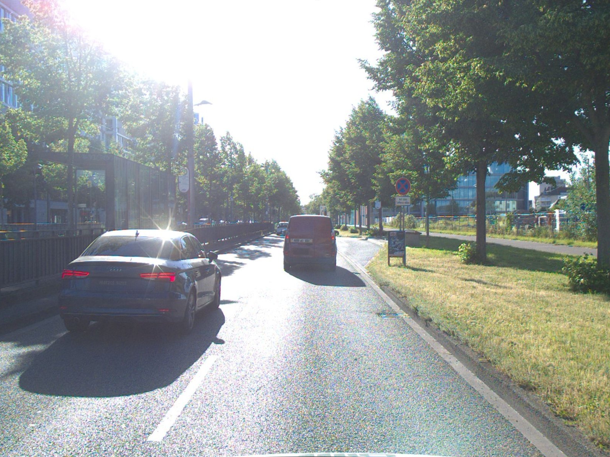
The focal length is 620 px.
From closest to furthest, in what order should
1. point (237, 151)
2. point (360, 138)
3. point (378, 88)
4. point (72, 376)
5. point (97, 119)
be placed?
1. point (72, 376)
2. point (97, 119)
3. point (378, 88)
4. point (237, 151)
5. point (360, 138)

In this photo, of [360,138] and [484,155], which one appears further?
[360,138]

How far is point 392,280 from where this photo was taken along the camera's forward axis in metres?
14.8

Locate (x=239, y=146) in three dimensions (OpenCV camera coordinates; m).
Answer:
(-4.72, -5.65, 44.25)

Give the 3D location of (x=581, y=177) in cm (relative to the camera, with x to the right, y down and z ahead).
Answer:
(1723, -304, 3800)

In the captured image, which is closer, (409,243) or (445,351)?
(445,351)

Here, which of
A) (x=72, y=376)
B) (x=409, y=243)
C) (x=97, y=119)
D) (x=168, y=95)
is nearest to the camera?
(x=72, y=376)

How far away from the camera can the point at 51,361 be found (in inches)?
268

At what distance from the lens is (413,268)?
19082mm

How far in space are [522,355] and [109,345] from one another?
4.93m

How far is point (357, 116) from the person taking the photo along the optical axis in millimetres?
53741

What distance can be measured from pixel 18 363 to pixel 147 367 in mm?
1391

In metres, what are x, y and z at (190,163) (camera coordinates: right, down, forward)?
(-5.40, -2.92, 29.25)

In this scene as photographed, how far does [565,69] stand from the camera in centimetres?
1142

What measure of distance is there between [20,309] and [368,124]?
4524 centimetres

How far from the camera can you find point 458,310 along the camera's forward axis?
9647 millimetres

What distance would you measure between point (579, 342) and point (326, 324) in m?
3.95

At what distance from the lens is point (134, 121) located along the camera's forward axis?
75.3 feet

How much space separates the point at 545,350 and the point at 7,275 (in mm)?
8219

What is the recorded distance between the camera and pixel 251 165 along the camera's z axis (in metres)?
53.1

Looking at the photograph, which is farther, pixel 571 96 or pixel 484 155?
pixel 484 155

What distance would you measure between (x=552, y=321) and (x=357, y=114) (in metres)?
46.4

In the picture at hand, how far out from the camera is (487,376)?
6.33 metres
